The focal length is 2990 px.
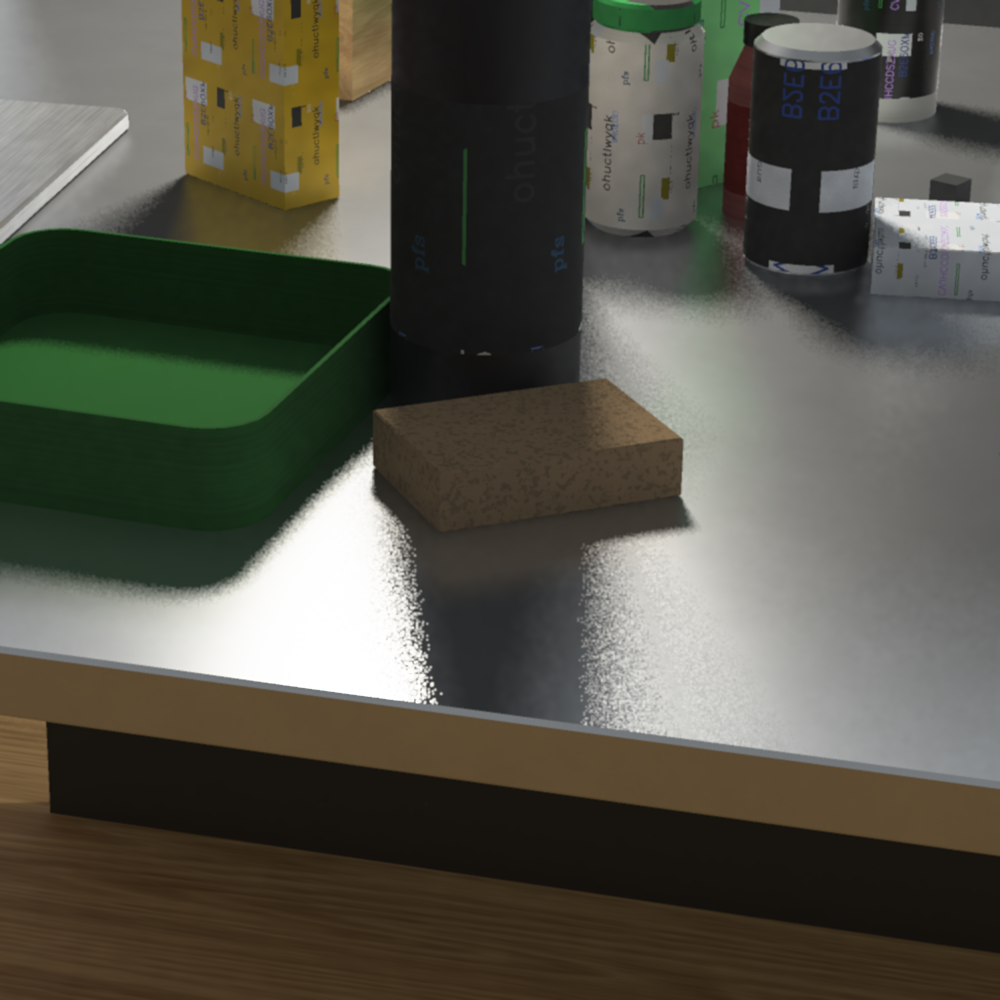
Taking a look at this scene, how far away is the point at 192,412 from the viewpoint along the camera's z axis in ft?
4.480

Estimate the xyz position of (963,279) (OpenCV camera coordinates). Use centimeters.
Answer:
(23.7, -11.3, 153.2)

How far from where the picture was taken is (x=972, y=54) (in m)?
1.991

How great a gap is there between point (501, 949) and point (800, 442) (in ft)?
3.444

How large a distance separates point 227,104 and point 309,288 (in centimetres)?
26.0

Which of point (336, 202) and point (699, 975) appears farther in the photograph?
point (699, 975)

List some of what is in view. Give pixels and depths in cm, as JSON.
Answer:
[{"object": "can", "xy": [811, 150], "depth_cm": 152.9}, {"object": "box", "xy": [526, 454], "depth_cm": 126.3}]

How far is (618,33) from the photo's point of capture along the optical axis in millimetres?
1579

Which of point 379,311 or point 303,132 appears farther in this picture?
point 303,132

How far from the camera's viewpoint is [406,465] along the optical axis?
4.193 feet

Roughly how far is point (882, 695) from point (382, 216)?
0.608 meters

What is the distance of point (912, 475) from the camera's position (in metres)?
1.321

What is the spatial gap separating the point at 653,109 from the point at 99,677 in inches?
22.63

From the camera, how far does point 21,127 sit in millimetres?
1749

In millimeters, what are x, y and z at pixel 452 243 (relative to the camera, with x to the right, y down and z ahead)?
(-21, -113, 1318)

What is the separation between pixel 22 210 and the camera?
5.294ft

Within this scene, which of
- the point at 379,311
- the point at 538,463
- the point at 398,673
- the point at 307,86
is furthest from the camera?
the point at 307,86

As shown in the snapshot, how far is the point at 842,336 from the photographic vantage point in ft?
4.867
